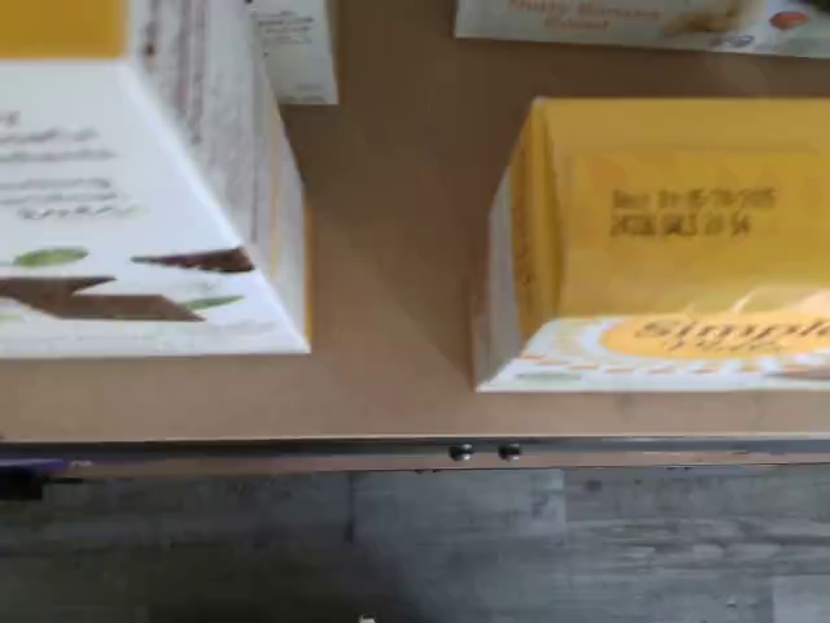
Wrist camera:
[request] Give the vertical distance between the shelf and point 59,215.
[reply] Around 6.1 inches
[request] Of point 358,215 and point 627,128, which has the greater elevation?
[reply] Point 627,128
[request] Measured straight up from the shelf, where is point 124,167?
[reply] Around 6.7 inches
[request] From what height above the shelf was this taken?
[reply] Around 11.0 inches
